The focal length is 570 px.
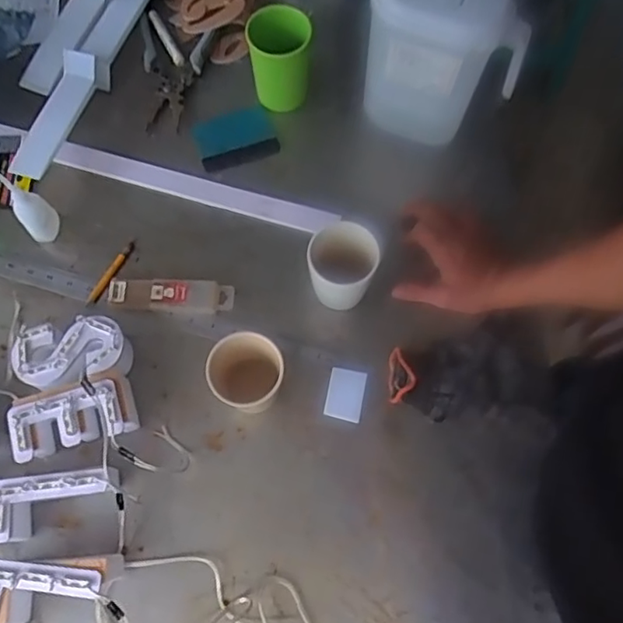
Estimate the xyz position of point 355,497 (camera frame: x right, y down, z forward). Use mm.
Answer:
(45, 195, 593)

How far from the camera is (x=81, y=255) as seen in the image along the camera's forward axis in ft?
2.333

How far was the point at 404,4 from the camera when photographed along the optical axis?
592mm

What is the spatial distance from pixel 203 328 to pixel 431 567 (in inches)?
13.89

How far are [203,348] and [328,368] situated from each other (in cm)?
14.5

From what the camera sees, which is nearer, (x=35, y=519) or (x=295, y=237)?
(x=35, y=519)

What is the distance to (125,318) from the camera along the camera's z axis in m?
0.654

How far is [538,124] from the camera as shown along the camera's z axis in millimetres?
1646

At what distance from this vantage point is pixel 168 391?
0.635 m

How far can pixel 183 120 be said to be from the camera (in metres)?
0.759

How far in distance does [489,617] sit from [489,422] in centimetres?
19.0

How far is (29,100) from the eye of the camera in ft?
2.503

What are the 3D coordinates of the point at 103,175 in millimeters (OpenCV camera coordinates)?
(-264, -172, 734)

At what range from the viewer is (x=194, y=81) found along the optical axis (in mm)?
788

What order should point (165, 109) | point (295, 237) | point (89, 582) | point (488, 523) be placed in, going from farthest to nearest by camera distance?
1. point (165, 109)
2. point (295, 237)
3. point (488, 523)
4. point (89, 582)

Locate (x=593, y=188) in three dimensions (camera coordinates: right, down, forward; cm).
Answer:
(85.0, -36.9, 174.8)

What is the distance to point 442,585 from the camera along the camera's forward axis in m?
0.565

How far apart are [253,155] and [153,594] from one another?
0.527 m

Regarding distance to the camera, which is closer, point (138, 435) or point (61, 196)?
point (138, 435)

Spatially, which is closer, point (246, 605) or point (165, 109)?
point (246, 605)

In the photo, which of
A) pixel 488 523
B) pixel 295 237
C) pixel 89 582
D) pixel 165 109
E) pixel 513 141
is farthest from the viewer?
pixel 513 141

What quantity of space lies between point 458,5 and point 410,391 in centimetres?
38.9

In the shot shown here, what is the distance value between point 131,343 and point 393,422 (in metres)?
0.305
